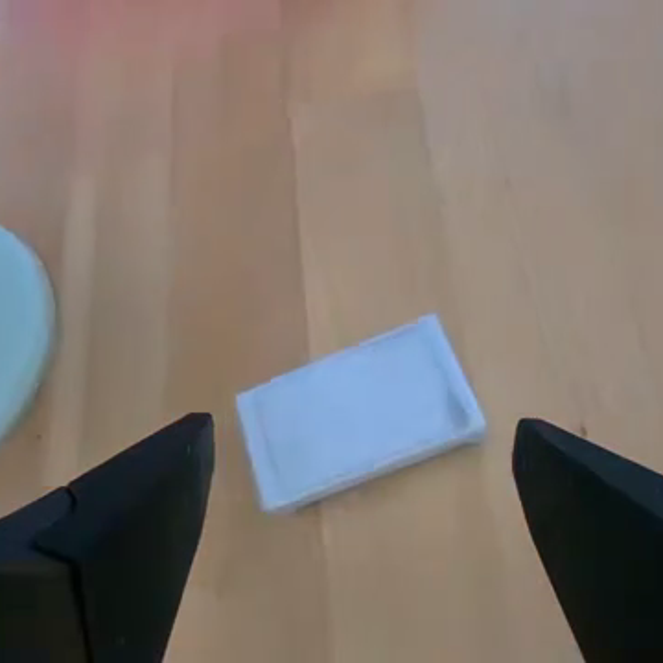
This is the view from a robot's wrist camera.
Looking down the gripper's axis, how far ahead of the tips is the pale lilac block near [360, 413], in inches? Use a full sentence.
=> Moving straight along its axis, the tool tip reaches the level of the pale lilac block near [360, 413] after 1.8 in.
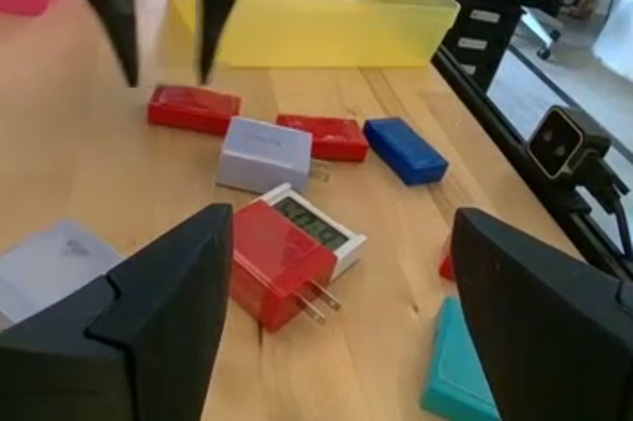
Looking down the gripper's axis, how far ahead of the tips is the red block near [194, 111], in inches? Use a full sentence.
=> Moving straight along its axis, the tool tip reaches the level of the red block near [194, 111] after 11.4 in.
